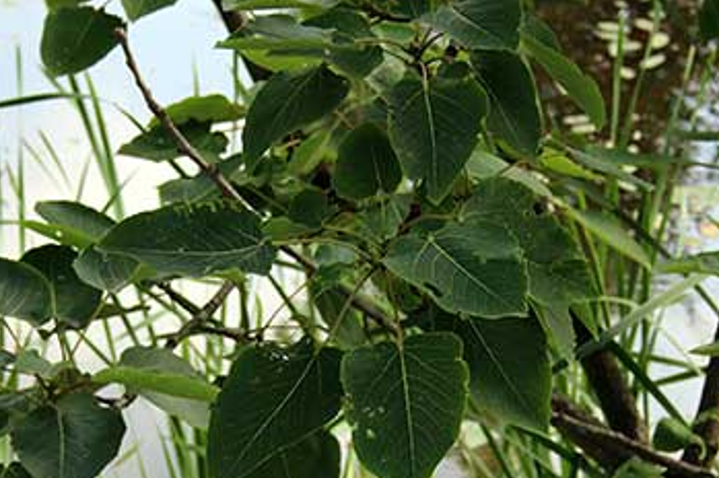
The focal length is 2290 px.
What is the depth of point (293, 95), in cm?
135.7
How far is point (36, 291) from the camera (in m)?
1.39
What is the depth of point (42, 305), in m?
1.39
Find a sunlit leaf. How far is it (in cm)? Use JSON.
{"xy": [406, 406], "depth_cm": 124.0}
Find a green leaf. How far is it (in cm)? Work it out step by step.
Position in the image: (192, 242)
Edges: (101, 240), (272, 248)
Apparent size = √((272 - 101)² + (248 - 240)²) = 171 px
Real size ≈ 9.7 cm
Distance from the camera = focal length · real size / apparent size = 2290 · 9.7 / 171 = 129.9 cm
